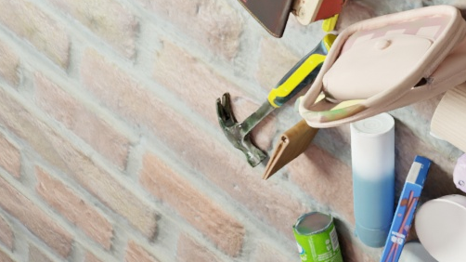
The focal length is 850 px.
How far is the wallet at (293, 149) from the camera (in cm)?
130.1
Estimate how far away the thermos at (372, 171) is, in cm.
127.1
